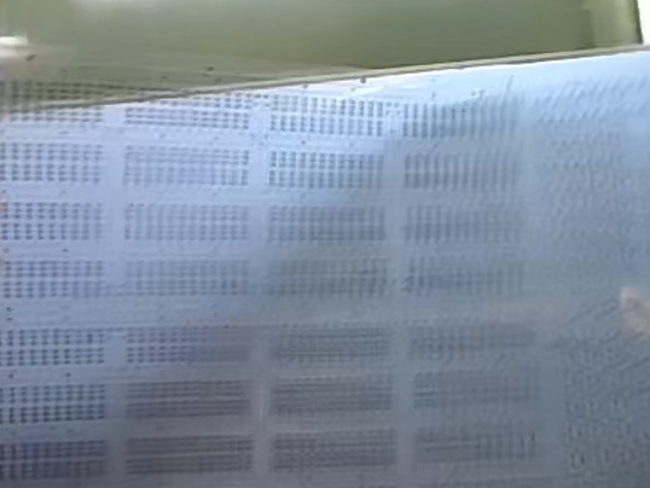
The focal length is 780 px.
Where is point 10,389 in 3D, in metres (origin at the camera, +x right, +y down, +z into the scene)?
(-0.184, 0.086, 0.451)

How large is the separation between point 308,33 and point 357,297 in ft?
0.637

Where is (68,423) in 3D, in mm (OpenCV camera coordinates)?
(-154, 109, 462)

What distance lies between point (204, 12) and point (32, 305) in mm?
235

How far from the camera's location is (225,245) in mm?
492

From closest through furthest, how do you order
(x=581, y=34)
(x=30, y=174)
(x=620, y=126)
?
1. (x=30, y=174)
2. (x=620, y=126)
3. (x=581, y=34)

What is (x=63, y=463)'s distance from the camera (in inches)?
18.04

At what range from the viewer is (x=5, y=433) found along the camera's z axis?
448 mm

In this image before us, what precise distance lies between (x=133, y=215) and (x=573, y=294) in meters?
0.272

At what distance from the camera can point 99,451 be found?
1.529 feet

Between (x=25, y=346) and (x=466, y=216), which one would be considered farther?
(x=466, y=216)

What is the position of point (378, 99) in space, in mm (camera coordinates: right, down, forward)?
(35, -91, 518)

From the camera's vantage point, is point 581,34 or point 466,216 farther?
point 581,34

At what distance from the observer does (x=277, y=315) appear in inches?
19.38

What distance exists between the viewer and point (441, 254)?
1.652 feet

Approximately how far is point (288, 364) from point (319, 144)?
0.462 feet

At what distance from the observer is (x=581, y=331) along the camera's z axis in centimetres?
47.1

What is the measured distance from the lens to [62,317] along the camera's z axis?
46.5cm

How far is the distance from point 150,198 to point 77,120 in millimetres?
61

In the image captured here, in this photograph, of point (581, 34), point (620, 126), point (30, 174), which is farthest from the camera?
point (581, 34)

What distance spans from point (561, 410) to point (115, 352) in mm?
270

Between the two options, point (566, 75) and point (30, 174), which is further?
point (566, 75)

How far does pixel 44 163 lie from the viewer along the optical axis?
0.450 meters
